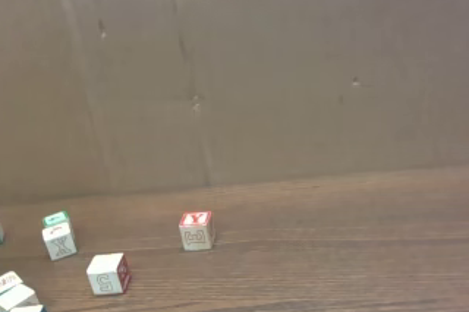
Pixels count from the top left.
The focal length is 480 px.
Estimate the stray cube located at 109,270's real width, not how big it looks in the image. 4.0 cm.
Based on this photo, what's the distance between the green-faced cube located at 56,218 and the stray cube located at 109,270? 16.1 cm.
